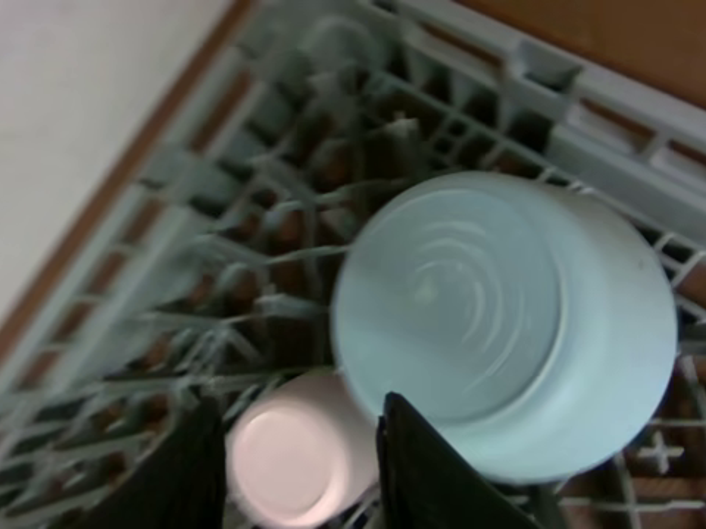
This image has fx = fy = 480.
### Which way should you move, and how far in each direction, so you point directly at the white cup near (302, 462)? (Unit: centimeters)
0.4 cm to the right, 8.8 cm down

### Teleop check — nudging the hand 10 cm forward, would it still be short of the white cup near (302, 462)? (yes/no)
no

